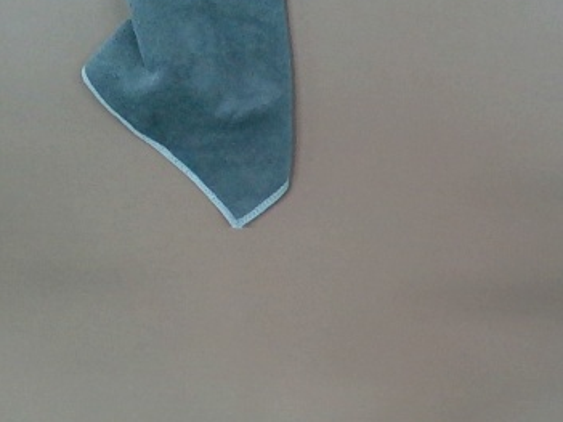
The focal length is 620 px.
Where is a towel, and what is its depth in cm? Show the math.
Location: (194, 73)
Edge pixels: (98, 50), (289, 50)
Apparent size = 289 − 98 = 191 px
Actual size ≈ 15.5 cm
Distance = focal length × actual size ÷ apparent size = 620 × 15.5 ÷ 191 = 50.3 cm
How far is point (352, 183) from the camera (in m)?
0.546
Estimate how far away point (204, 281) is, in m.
0.581
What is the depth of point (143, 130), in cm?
52.4
